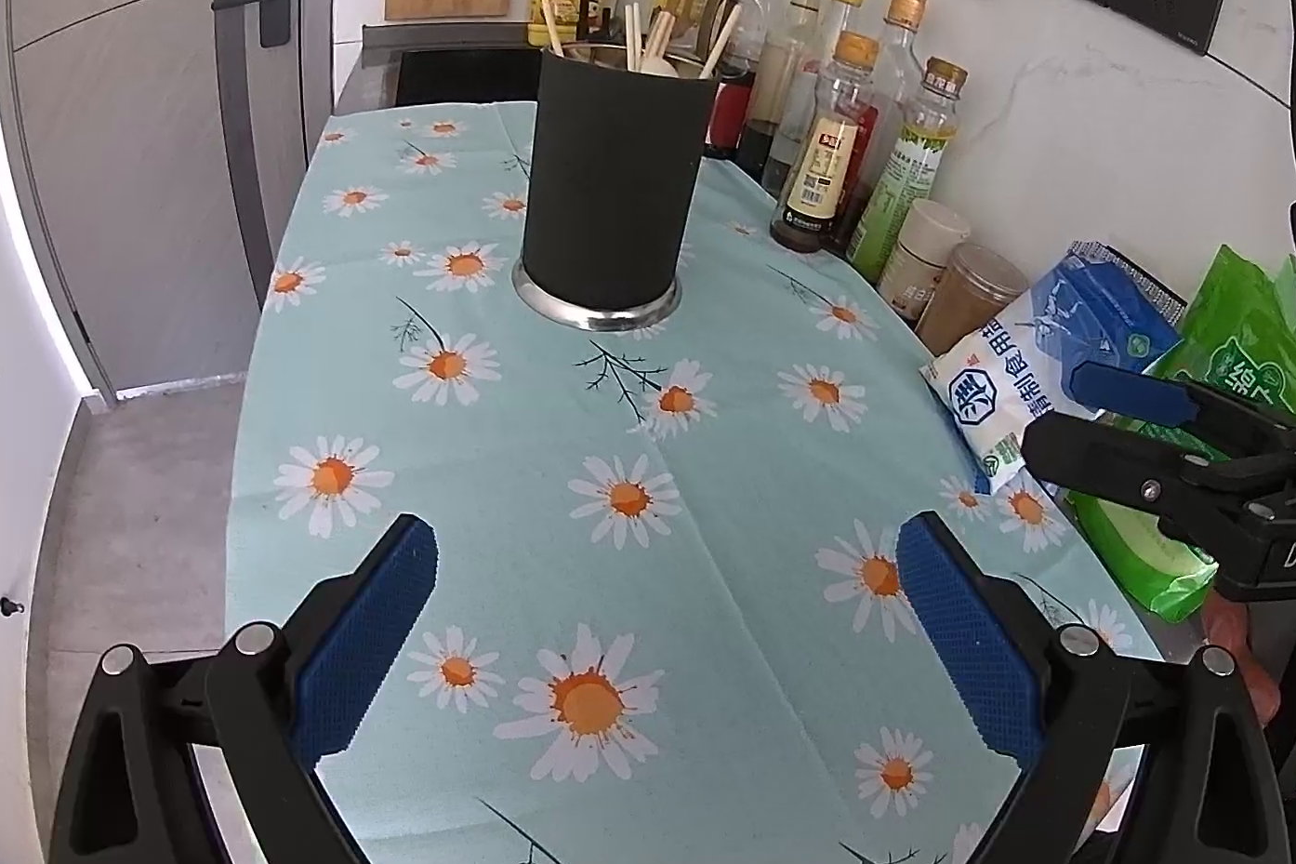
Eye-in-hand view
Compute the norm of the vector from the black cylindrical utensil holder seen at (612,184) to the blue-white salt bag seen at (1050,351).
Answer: ~298 millimeters
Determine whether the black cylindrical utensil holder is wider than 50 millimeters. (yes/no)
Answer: yes
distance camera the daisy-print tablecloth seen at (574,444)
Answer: ~292 millimeters
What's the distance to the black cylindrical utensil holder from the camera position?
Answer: ~311 millimeters
